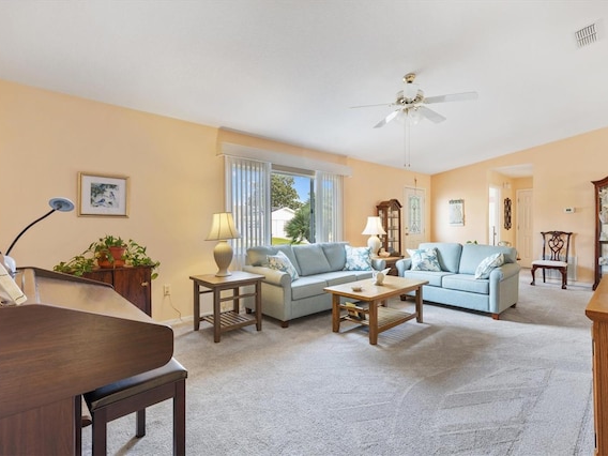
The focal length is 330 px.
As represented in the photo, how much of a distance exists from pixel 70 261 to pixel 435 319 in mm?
3999

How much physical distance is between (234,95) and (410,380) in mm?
3102

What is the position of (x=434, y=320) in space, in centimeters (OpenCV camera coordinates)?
(157, 111, 391)

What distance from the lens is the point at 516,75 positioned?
11.6ft

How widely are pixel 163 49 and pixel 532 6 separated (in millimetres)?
2905

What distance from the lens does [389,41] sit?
2.74 metres

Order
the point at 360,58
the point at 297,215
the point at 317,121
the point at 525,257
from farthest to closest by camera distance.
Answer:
the point at 525,257
the point at 297,215
the point at 317,121
the point at 360,58

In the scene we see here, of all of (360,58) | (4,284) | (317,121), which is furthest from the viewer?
(317,121)

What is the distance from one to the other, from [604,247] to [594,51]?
13.2ft

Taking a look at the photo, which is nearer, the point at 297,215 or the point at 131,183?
the point at 131,183

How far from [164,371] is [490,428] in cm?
180

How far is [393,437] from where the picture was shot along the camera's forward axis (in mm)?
1797

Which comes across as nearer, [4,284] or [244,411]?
[4,284]

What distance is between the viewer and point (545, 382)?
2.36 metres

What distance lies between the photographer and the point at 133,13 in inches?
87.9

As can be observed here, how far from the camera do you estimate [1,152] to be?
2.85m

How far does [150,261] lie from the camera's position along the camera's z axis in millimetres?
3339

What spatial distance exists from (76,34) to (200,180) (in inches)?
75.9

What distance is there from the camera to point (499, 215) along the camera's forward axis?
8176mm

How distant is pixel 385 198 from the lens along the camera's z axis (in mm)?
6792

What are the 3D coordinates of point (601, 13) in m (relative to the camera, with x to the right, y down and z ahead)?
(2.47, -1.78, 2.68)

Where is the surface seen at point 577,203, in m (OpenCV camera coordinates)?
(5.17, -0.46, 6.10)

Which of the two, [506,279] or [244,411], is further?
[506,279]
